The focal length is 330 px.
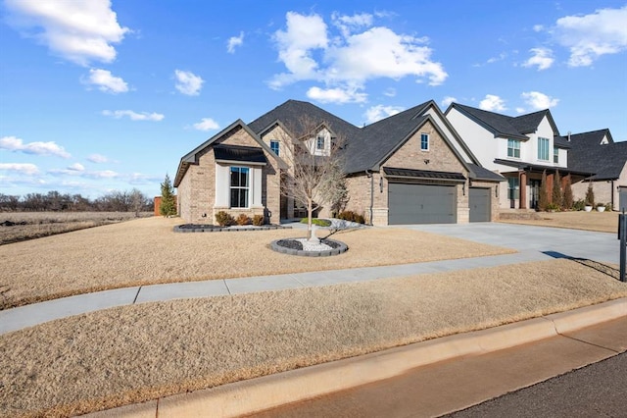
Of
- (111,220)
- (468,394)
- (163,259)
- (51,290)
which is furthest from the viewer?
(111,220)

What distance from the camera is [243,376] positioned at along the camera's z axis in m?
3.38

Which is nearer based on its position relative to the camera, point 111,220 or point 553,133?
point 111,220

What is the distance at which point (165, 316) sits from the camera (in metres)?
4.75

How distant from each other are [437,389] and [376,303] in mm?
2144

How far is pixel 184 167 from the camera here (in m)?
19.7

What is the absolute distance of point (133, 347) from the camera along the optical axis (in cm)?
386

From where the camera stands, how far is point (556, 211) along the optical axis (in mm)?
27984

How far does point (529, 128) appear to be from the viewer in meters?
29.5

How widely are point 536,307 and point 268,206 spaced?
47.1 feet

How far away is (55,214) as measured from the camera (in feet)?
97.2

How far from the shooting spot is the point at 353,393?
11.1 feet

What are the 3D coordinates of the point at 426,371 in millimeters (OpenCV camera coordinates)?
(1336, 1914, 3848)

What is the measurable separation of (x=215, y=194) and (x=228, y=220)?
5.45 ft

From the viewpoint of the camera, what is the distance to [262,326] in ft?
14.9

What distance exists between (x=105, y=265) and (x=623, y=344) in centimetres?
993

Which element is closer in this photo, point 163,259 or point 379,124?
point 163,259

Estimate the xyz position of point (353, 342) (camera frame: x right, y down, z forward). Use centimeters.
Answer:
(51, 171, 416)

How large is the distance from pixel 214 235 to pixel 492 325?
10390mm

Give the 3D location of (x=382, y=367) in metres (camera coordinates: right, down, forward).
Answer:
(0.79, 1.80, 3.71)

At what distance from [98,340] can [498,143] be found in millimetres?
31116

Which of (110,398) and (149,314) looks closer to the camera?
(110,398)

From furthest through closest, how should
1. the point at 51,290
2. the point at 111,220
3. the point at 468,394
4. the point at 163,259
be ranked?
1. the point at 111,220
2. the point at 163,259
3. the point at 51,290
4. the point at 468,394
